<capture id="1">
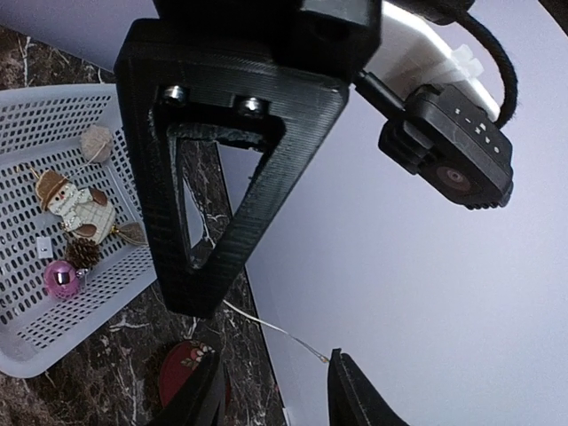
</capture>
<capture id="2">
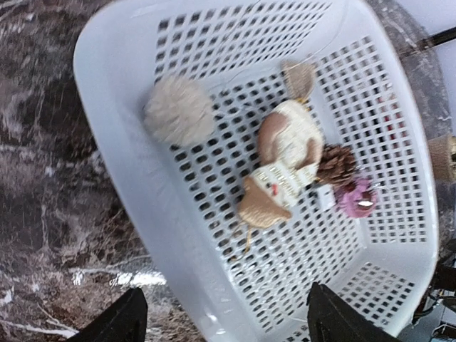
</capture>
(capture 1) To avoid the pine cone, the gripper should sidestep right.
